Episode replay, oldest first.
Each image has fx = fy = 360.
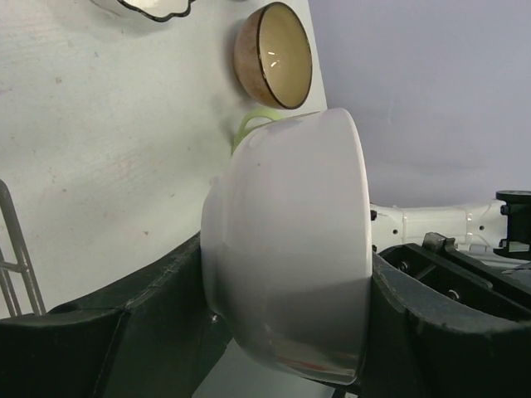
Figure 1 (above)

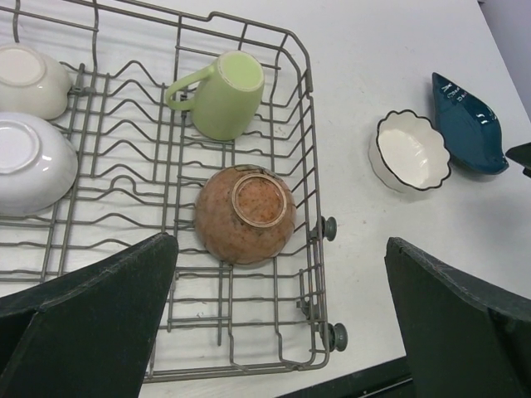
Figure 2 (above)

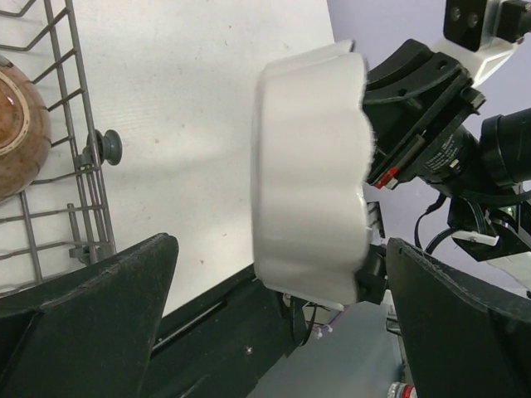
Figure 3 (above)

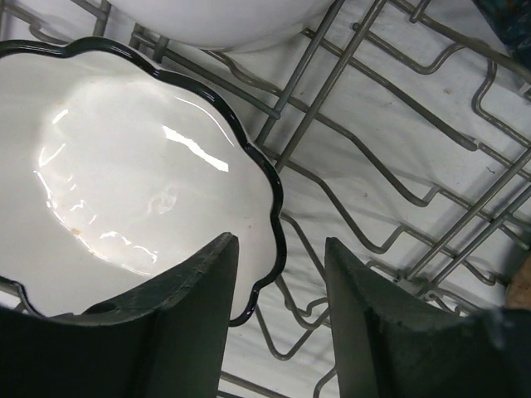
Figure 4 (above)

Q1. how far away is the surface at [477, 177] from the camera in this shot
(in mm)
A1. Its depth is about 179 millimetres.

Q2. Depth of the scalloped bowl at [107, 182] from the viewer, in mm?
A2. I'd say 191 millimetres.

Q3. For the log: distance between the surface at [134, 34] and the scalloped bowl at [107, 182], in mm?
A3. I'd say 74 millimetres.

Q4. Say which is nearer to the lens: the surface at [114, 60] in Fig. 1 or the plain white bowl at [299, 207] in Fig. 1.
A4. The plain white bowl at [299, 207] in Fig. 1 is nearer.

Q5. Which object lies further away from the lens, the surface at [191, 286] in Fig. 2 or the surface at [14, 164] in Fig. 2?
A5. It's the surface at [191, 286] in Fig. 2.

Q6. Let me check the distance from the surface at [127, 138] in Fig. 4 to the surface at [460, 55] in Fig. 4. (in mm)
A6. approx 159 millimetres

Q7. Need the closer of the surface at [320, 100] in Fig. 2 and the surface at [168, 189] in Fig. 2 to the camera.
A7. The surface at [168, 189] in Fig. 2, it seems.

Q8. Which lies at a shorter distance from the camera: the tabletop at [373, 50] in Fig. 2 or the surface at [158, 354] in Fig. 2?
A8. Closer: the surface at [158, 354] in Fig. 2

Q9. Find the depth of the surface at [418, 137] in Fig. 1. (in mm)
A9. Roughly 694 millimetres.

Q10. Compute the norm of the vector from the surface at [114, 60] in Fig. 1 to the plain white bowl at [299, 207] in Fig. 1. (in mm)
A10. Around 306 millimetres, point to point.

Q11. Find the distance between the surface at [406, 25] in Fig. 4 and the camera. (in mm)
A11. 151 millimetres, roughly.

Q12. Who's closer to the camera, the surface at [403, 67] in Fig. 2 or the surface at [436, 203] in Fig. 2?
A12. The surface at [436, 203] in Fig. 2 is the nearer one.

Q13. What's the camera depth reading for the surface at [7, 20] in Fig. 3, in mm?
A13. 323 millimetres or so.

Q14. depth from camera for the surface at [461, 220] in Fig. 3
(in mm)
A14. About 322 millimetres from the camera.

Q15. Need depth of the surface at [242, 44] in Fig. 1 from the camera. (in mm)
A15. Looks like 425 millimetres.

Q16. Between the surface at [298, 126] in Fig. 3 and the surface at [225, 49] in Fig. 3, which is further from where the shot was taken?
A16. I think the surface at [225, 49] in Fig. 3.

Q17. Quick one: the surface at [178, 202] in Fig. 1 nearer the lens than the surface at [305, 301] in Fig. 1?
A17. no

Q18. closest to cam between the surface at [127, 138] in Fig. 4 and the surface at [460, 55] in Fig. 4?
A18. The nearer one is the surface at [460, 55] in Fig. 4.

